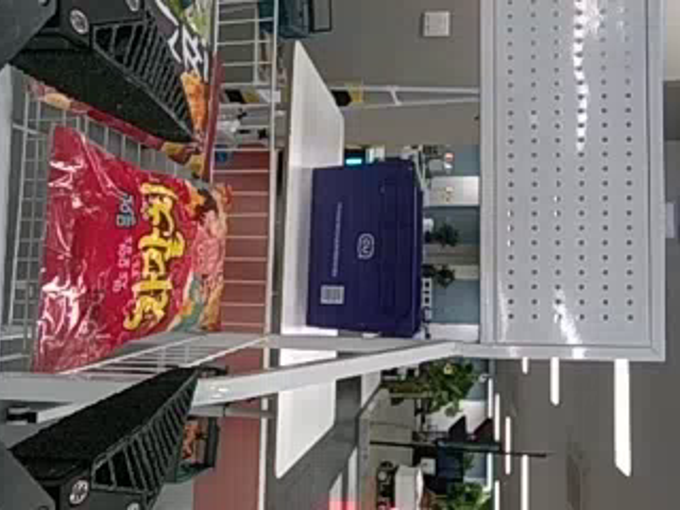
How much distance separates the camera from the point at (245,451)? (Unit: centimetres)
approximately 257 centimetres
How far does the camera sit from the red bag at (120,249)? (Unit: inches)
approximately 15 inches
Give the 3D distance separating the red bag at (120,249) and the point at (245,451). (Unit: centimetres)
approximately 246 centimetres
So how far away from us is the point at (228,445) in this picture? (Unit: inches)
approximately 101 inches
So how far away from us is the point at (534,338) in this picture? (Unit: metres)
approximately 0.50 metres
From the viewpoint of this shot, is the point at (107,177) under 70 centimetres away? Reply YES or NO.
YES
